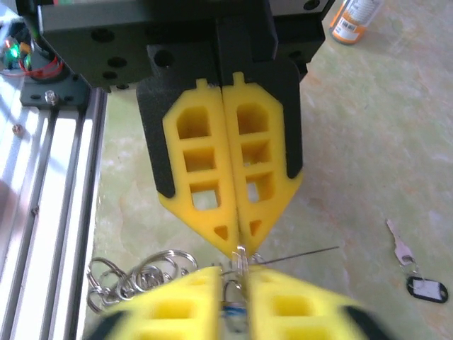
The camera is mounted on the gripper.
**In the gripper's own coordinates, how far up or down is the black-headed key at (426, 289) from its approach axis?
A: 16.9 cm down
B: 16.9 cm up**
A

**Looking at the image, how far left or right of the fingertips is the black-headed key at (426, 289)?
A: 21.3 cm to the right
B: 21.3 cm to the left**
A

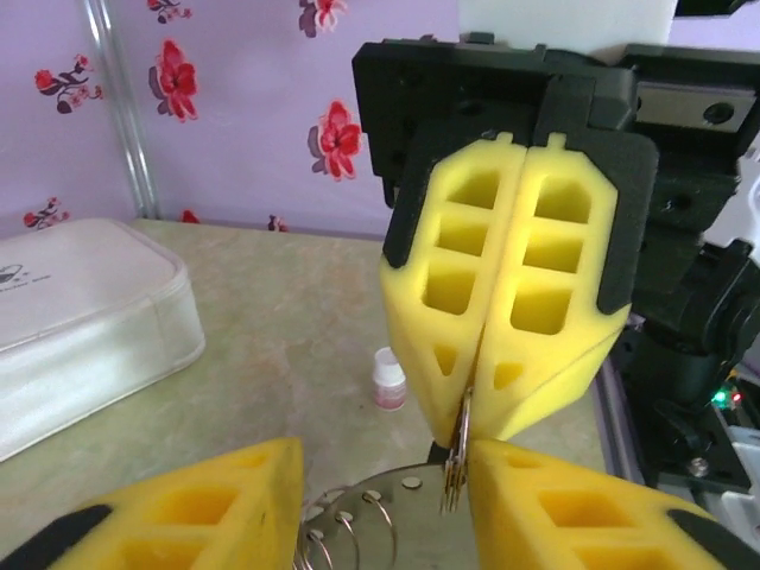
**Looking at the image, how far left or right of the fingertips is the white rounded square box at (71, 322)?
A: 25.2 cm to the right
B: 25.2 cm to the left**
B

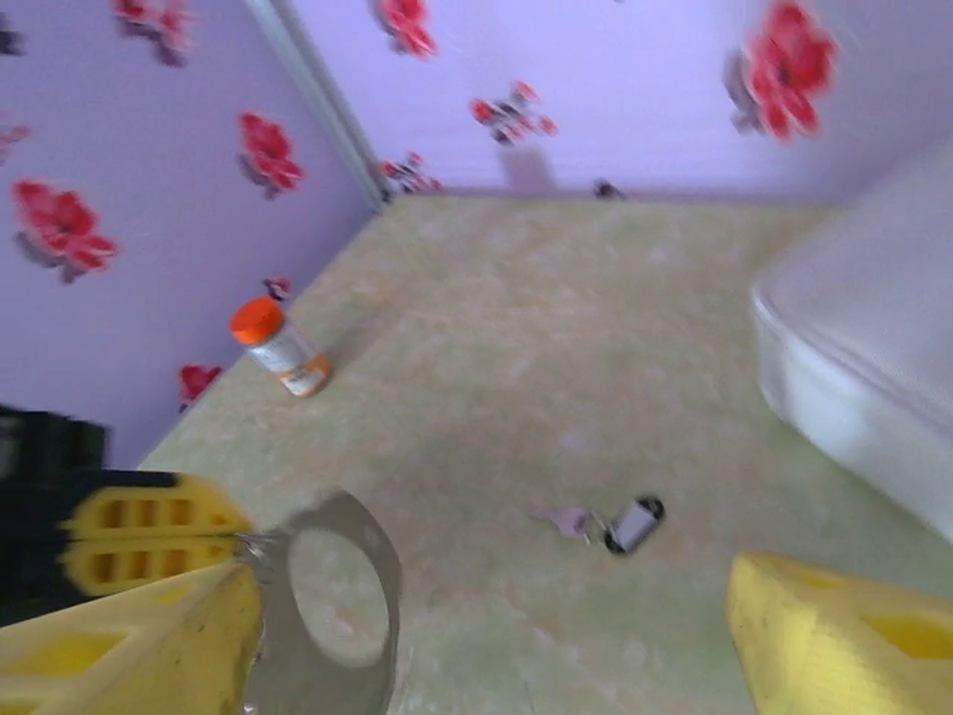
**Looking at the image, how far left or right of the fingertips is the black-and-silver key at (633, 525)?
A: 10.1 cm to the right
B: 10.1 cm to the left**
A

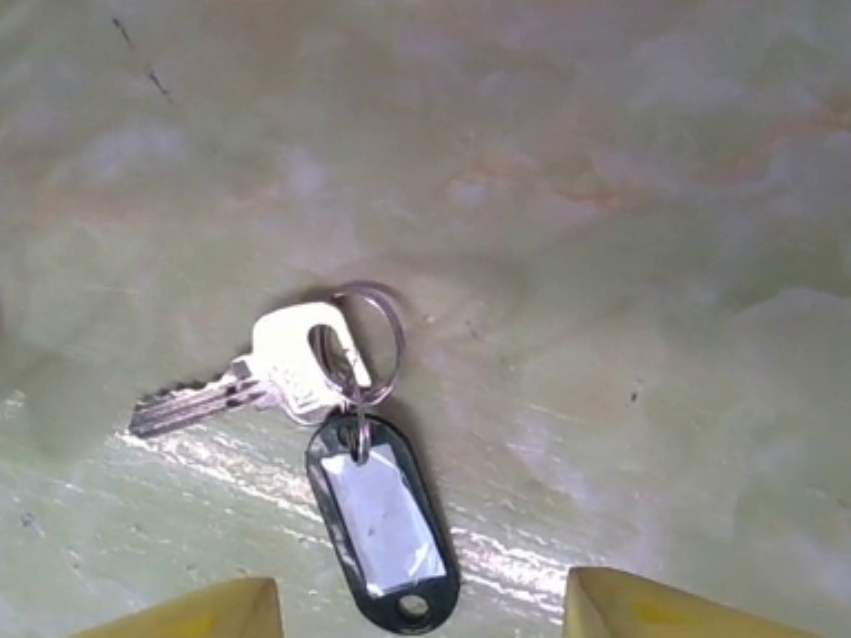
**Looking at the image, how far left or right of the fingertips is the key at (292, 361)?
A: 2.4 cm to the left
B: 2.4 cm to the right**
A

